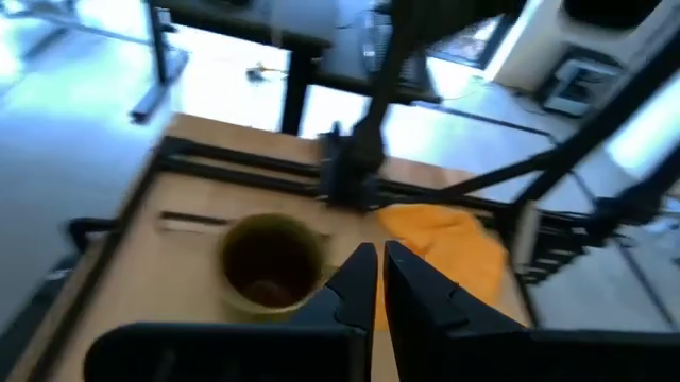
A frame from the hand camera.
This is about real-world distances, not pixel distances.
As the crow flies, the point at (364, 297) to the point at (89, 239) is 62.1 centimetres.
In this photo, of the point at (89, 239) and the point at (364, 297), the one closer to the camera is the point at (364, 297).
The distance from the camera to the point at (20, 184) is 135.5 centimetres.
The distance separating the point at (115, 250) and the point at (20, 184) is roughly 126.1 centimetres.
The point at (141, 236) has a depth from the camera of 55.2 centimetres.
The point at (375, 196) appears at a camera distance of 69.9 centimetres.
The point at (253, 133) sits 77.1 centimetres from the camera.
